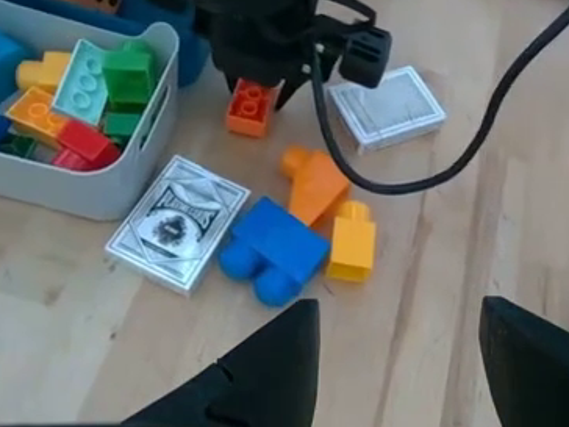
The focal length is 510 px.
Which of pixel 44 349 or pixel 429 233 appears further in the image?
pixel 429 233

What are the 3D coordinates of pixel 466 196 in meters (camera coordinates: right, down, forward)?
(0.162, -0.015, 0.434)

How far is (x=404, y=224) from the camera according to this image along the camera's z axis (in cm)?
41.5

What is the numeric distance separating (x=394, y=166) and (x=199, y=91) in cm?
18.4

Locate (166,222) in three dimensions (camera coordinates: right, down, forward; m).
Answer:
(-0.083, 0.007, 0.377)

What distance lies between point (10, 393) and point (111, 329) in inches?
2.66

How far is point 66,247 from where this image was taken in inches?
15.03

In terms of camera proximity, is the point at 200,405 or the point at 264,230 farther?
the point at 264,230

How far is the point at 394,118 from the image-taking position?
0.444 m

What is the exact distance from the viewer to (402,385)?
355mm

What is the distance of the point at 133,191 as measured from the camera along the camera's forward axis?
1.230 ft

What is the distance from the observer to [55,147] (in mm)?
405

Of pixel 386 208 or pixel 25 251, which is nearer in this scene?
pixel 25 251

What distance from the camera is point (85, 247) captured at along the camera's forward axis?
0.383 m

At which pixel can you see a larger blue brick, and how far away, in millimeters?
[271, 246], 362 millimeters

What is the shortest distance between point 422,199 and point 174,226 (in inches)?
8.10

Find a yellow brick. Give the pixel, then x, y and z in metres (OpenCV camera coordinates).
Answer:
[352, 241], at (0.051, 0.021, 0.370)

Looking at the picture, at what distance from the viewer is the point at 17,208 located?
0.392 meters

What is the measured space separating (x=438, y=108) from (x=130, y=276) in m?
0.297
